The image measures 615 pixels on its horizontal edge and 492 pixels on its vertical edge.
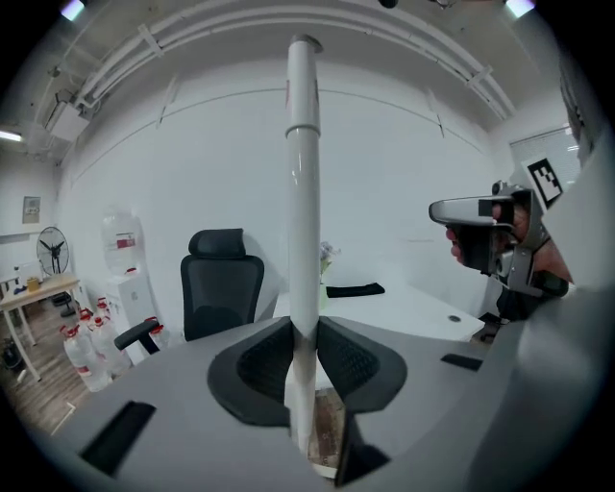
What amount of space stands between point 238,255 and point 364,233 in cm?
74.9

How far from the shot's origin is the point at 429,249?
2.978 feet

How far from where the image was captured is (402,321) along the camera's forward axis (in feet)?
1.662

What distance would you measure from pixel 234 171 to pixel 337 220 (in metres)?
0.699

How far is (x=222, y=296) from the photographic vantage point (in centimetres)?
70.9

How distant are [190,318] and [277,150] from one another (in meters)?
1.129

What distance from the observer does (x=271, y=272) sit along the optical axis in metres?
0.864

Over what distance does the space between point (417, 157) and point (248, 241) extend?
4.431 ft

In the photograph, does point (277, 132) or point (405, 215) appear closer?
point (277, 132)

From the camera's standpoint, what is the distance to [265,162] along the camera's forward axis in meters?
0.784

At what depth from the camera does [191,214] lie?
31.22 inches

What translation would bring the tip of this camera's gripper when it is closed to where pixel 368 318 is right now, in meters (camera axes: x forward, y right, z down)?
(0.456, 0.270, 0.264)

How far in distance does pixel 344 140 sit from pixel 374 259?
2.616 ft

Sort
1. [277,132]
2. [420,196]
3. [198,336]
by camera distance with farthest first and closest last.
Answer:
[420,196]
[277,132]
[198,336]

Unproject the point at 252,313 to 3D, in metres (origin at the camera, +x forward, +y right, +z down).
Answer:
(0.695, -0.276, 0.355)

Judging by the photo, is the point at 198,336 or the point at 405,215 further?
the point at 405,215

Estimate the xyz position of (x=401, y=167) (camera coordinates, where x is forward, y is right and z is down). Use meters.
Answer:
(0.828, 0.672, -0.550)

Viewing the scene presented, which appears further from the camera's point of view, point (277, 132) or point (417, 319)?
point (277, 132)

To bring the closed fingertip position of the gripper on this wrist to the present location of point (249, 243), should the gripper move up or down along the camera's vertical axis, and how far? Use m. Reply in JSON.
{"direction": "up", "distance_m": 0.070}

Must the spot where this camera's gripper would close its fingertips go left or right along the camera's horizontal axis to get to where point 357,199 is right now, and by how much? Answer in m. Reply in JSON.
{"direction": "right", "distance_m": 0.319}

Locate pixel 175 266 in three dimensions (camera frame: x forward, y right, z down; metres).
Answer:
(0.825, -0.922, 0.146)

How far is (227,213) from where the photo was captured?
80.9cm

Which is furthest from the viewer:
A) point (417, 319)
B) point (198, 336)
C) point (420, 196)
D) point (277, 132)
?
point (420, 196)

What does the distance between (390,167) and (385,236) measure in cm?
47.6

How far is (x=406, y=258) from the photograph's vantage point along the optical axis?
0.902 m

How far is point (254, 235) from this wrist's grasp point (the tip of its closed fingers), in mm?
796

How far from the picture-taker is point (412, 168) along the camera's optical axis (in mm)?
833
